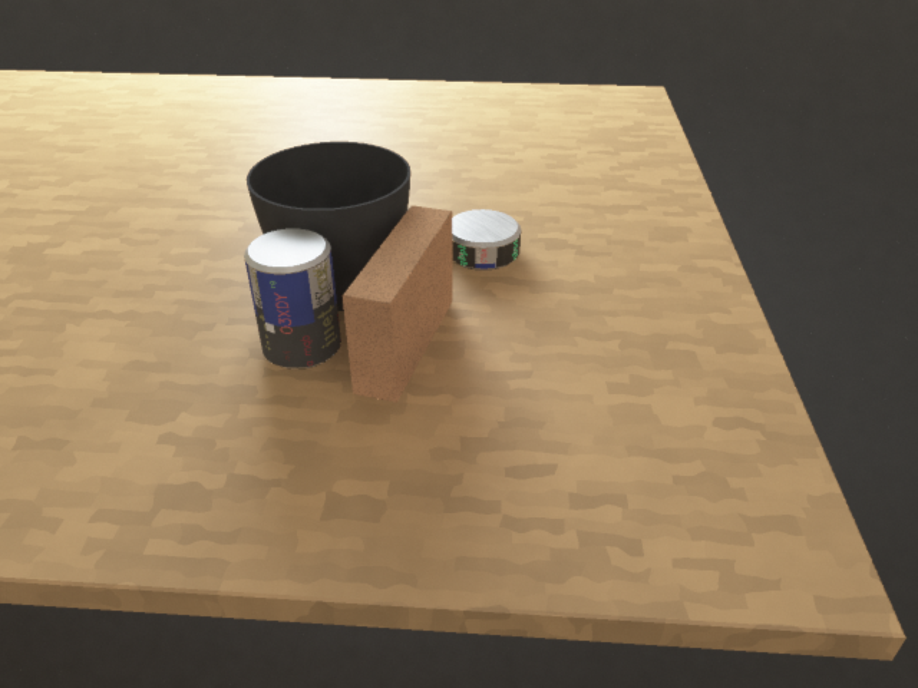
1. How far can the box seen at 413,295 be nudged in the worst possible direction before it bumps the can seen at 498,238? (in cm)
6.3
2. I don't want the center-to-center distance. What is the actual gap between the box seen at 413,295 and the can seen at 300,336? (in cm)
3.6
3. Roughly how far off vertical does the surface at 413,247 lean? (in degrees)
90
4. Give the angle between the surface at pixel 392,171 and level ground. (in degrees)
84
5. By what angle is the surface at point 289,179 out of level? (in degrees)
82
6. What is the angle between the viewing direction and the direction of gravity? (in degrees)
53
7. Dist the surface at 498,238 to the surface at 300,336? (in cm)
26.1
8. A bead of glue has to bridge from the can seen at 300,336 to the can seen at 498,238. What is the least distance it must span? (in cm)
17.2
